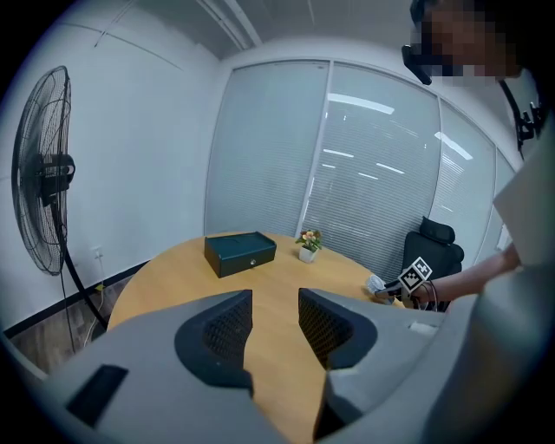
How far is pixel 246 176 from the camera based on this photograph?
3.838ft

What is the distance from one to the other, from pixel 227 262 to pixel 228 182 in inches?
42.02

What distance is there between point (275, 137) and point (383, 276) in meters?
1.576

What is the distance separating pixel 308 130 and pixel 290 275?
1076mm

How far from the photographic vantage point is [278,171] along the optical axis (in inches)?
42.23

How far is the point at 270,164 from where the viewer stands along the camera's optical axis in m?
1.082

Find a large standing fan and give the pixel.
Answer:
(48, 173)

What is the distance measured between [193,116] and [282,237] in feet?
4.808

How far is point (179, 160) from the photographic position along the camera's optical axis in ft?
3.385

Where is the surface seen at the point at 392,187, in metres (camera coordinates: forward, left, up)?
(0.816, -0.904, 0.271)

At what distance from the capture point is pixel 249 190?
118.9 centimetres

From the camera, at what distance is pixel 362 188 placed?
0.898m

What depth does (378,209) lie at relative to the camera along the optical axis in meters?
0.885

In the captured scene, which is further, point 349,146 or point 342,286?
point 349,146

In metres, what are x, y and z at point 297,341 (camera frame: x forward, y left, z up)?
(0.229, -0.044, -0.265)

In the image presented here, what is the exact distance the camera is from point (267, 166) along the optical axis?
1.093 metres

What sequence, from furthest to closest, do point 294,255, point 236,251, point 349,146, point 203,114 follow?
1. point 203,114
2. point 349,146
3. point 294,255
4. point 236,251

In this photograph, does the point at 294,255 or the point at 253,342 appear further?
the point at 294,255
